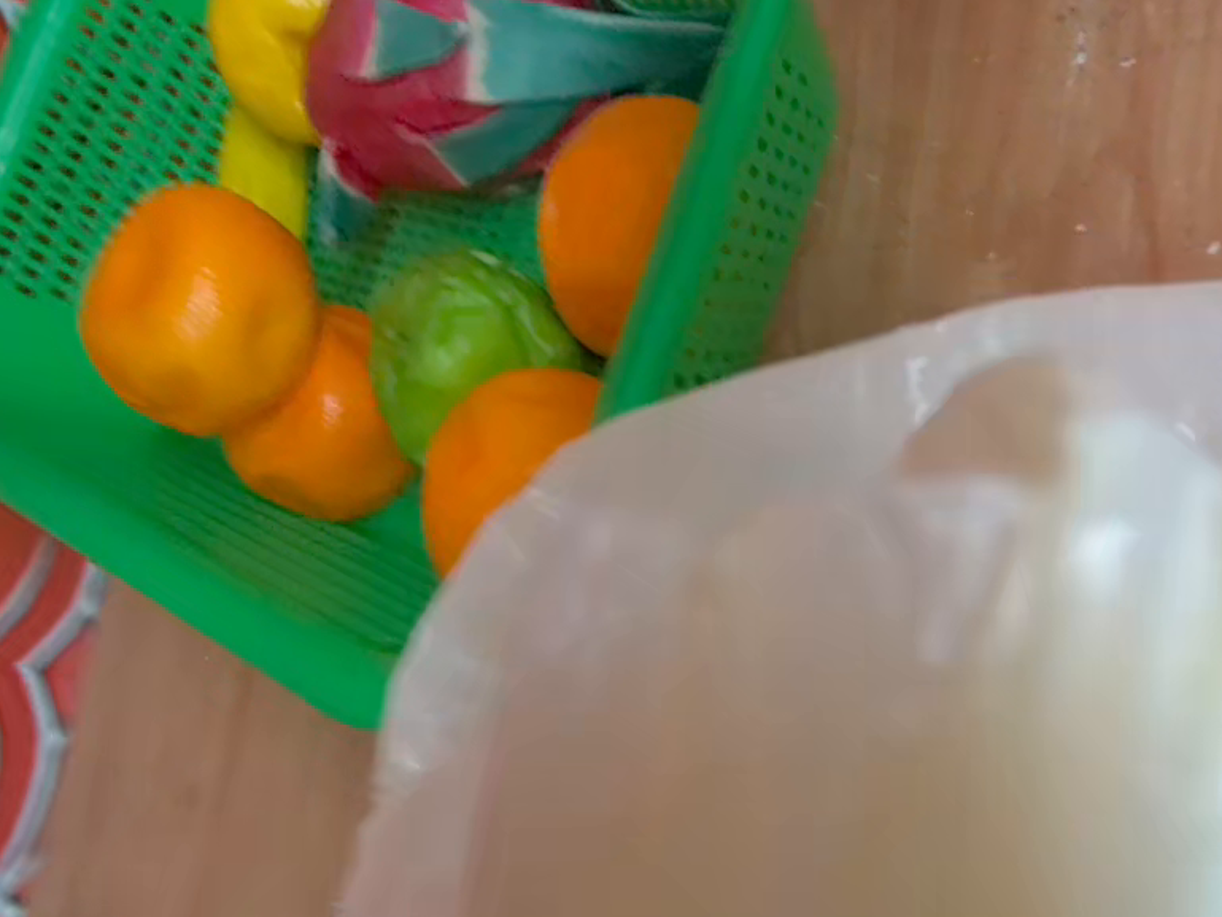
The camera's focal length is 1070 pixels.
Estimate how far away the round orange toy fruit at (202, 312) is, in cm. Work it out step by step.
Real size ≈ 7.2 cm
Opposite edges: (134, 407), (271, 218)
Size in pixels = √((271 - 134)² + (407 - 218)²) = 233 px
Depth = focal length × real size / size in pixels = 1070 × 7.2 / 233 = 33.1 cm
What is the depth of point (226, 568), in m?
0.321
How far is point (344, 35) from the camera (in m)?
0.352
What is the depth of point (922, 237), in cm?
33.0
